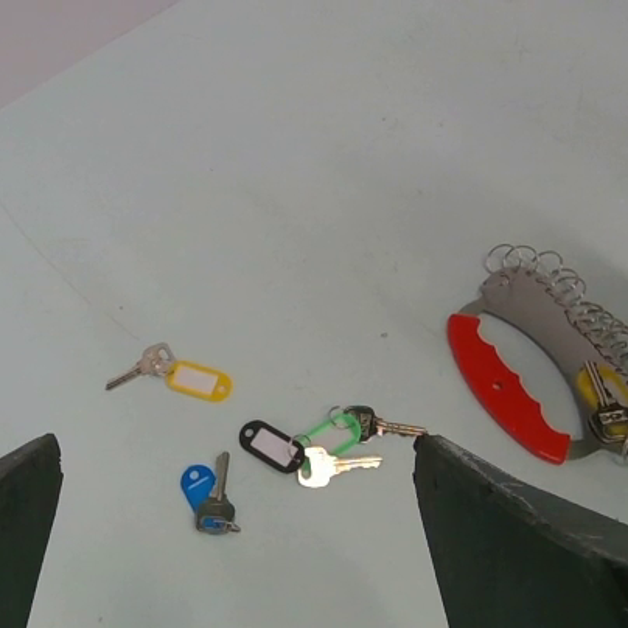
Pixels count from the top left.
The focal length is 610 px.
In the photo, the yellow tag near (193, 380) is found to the left of the gripper.
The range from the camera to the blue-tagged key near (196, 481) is 387 millimetres.
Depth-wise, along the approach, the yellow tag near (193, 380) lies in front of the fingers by 186 millimetres.
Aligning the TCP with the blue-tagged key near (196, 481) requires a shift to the left.
